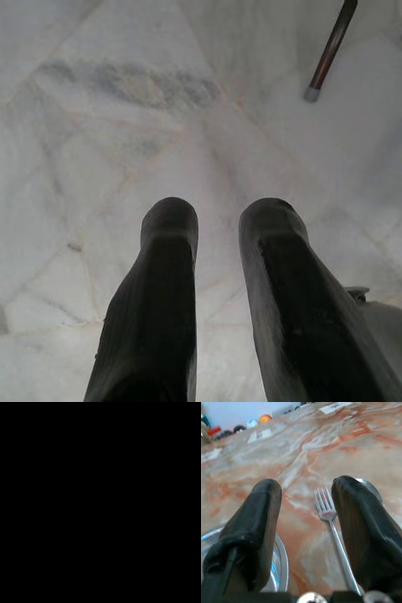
Input: Is point x=135, y=121 less than 40 inches away from where the picture was taken?
Output: Yep
Input: Is the floor seen at x=50, y=167 less than 52 inches away from where the picture was taken?
Output: Yep
Input: Is point x=59, y=244 less than 50 inches away from where the picture was taken?
Output: Yep
Input: Is point x=262, y=135 less than 12 inches away from where the picture was taken?
Output: Nope
Input: Is point x=242, y=241 less than 6 inches away from where the picture was taken?
Output: Yep
Input: Is point x=68, y=241 less than 10 inches away from where the picture was taken?
Output: Nope
Input: i need the depth for point x=242, y=120
Use inches. Round it.
Output: Approx. 24 inches
